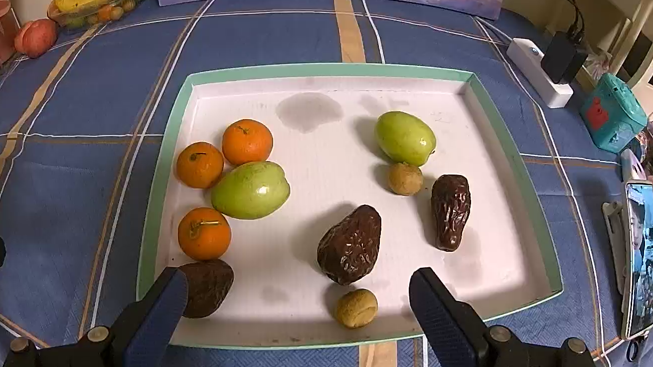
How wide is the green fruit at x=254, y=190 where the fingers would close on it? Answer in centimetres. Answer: Looks like 3.6cm.
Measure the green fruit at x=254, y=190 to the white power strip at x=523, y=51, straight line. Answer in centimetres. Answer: Around 41.1cm.
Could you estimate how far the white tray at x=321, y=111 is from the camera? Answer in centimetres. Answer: Its depth is about 27.0cm.
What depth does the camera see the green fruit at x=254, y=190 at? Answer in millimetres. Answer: I'd say 191mm.
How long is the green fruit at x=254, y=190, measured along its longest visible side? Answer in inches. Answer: I'd say 2.0in.
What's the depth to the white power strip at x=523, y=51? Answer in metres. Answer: Somewhere near 0.308m.
